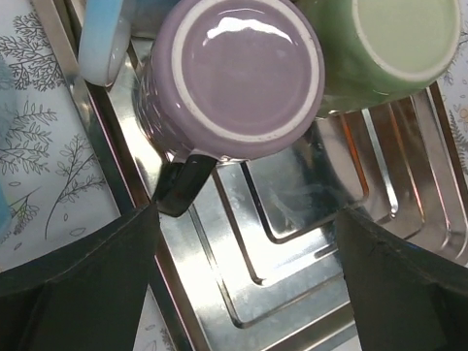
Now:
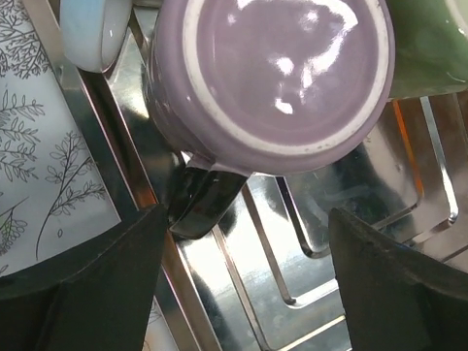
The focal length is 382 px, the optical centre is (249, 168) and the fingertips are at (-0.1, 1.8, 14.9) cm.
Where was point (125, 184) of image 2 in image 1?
[121, 177]
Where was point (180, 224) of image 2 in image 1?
[164, 203]
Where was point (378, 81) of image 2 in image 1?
[312, 91]
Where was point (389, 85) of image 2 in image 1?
[321, 94]
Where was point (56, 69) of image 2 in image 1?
[69, 84]
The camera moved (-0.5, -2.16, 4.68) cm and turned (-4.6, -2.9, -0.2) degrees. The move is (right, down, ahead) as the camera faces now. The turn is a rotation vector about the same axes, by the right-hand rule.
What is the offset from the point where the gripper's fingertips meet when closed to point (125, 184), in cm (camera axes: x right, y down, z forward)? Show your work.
Match in image 1: (121, 177)
Lens distortion: small
With the camera's turn undone = (121, 177) rotated by (4.6, 2.9, 0.2) degrees = (142, 146)
Parallax in y = 146 - 184 = -38 px
Pixels from centre = 146 - 168 = -22 px
Depth = (focal length * move down - pixels from centre * move ahead) / parallax = (382 * (-2.16) - (-22) * 4.68) / (-38) = (-825.12 - (-102.96)) / (-38) = -722.16 / (-38) = 19.0 cm
Right of the camera = (x - centre x) * depth / focal length = (125 - 249) * 19.0 / 382 = -6.2 cm
Down from the camera = (y - centre y) * depth / focal length = (184 - 168) * 19.0 / 382 = 0.8 cm
From the fingertips = (right, down, depth) - fingertips = (-6.2, 0.8, 19.0) - (-0.1, 1.8, 14.9) = (-6.1, -1.0, 4.1) cm
Would closing now pinch that exact spot? no
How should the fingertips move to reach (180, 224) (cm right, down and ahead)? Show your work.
Match in image 1: (164, 203)
Lens distortion: small
With the camera's turn undone = (164, 203) rotated by (4.6, 2.9, 0.2) degrees = (184, 172)
Parallax in y = 172 - 224 = -52 px
Pixels from centre = 172 - 168 = 4 px
Depth = (focal length * move down - pixels from centre * move ahead) / parallax = (382 * (-2.16) - 4 * 4.68) / (-52) = (-825.12 - 18.72) / (-52) = -843.84 / (-52) = 16.2 cm
Right of the camera = (x - centre x) * depth / focal length = (180 - 249) * 16.2 / 382 = -2.9 cm
Down from the camera = (y - centre y) * depth / focal length = (224 - 168) * 16.2 / 382 = 2.4 cm
From the fingertips = (right, down, depth) - fingertips = (-2.9, 2.4, 16.2) - (-0.1, 1.8, 14.9) = (-2.8, 0.6, 1.3) cm
Would closing now pinch that exact spot? maybe
